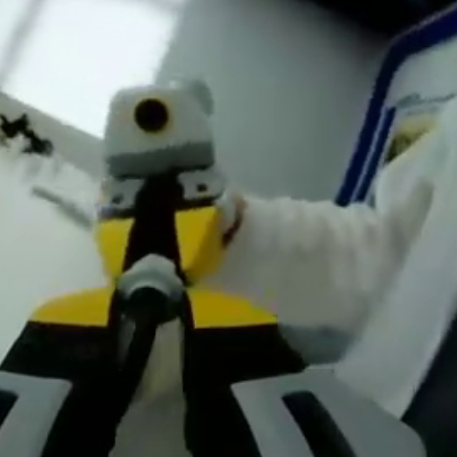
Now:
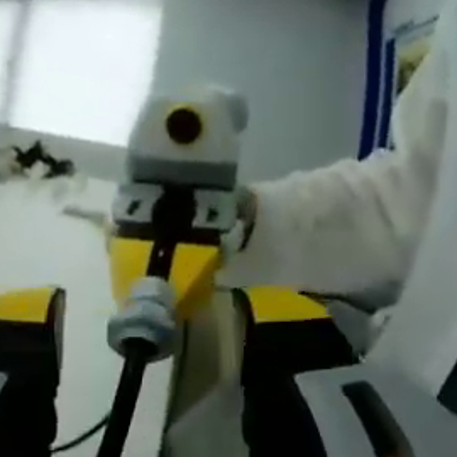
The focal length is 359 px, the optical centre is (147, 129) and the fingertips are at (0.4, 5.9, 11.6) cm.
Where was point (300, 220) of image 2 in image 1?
[278, 242]
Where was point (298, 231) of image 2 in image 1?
[275, 252]
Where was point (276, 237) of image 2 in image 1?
[253, 251]
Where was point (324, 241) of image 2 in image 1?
[295, 270]
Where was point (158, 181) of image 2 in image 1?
[138, 176]
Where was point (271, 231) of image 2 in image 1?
[250, 242]
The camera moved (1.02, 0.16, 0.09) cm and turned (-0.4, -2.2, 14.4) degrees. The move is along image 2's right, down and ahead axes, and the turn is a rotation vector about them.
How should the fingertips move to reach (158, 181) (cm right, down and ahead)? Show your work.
In image 1: (138, 176)
Lens distortion: small
Corrected for the turn = (138, 176) rotated by (0.4, 2.2, -14.4) degrees = (163, 173)
Parallax in y = 173 - 181 = -8 px, too small to triangulate
Estimated depth ≈ 24.7 cm
Right of the camera = (x - centre x) · depth / focal length = (158 - 147) · 24.7 / 359 = 0.8 cm
Down from the camera = (y - centre y) · depth / focal length = (181 - 129) · 24.7 / 359 = 3.6 cm
From the fingertips = (right, down, depth) - fingertips = (0.8, 3.6, 24.7) - (0.4, 5.9, 11.6) = (0.4, -2.3, 13.1) cm
Between the fingers? no
